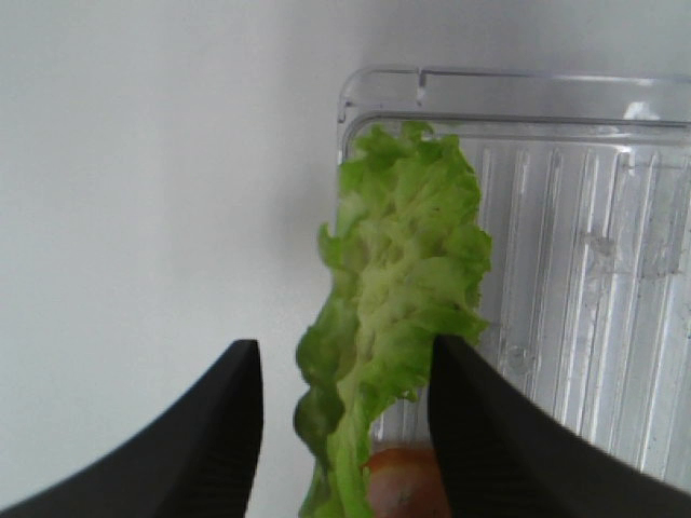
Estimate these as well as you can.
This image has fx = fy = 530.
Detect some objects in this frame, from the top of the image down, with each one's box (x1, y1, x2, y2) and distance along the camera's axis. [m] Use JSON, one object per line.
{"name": "clear plastic tray", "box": [339, 67, 691, 490], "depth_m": 0.183}
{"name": "red tomato", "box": [365, 448, 451, 518], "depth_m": 0.201}

